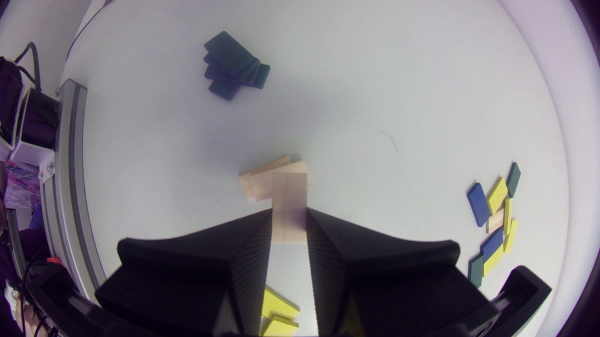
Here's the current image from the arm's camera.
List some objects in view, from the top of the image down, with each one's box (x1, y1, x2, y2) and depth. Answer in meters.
1. blue block: [204, 31, 255, 77], 0.141 m
2. blue block: [203, 53, 261, 86], 0.147 m
3. blue block: [204, 64, 270, 89], 0.152 m
4. blue block: [209, 81, 241, 101], 0.158 m
5. yellow block: [262, 287, 300, 321], 0.136 m
6. yellow block: [262, 316, 299, 337], 0.130 m

